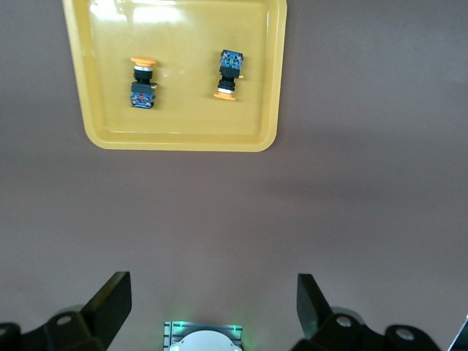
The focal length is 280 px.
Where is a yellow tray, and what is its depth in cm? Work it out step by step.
Pixel: (184, 34)
Endpoints: (76, 75), (280, 75)
Span in the image = 280 - 76 = 204 px
Physical span: about 33.2 cm
Depth = focal length * physical span / span in the image = 280 * 33.2 / 204 = 45.6 cm
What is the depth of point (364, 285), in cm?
67.9
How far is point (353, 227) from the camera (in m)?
0.614
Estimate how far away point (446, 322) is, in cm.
73.7
